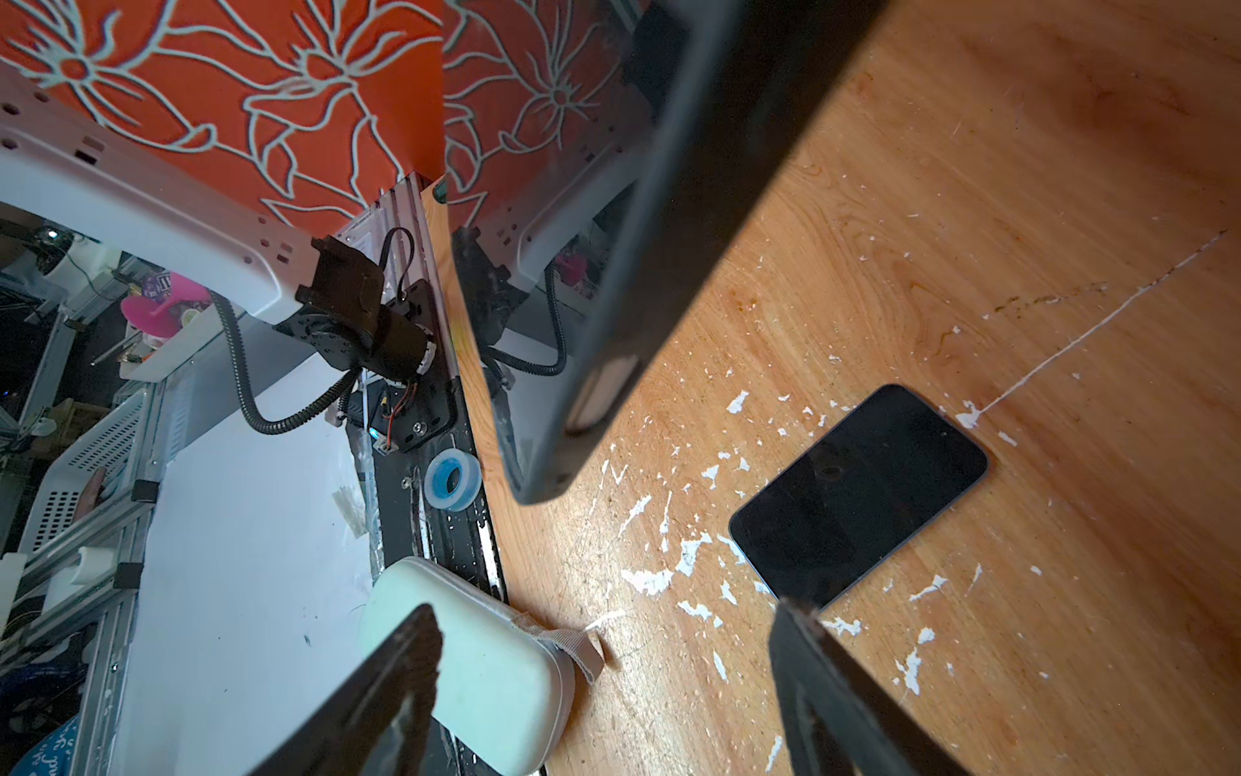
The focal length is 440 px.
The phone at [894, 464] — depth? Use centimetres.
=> 27.2 cm
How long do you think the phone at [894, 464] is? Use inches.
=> 5.8 in
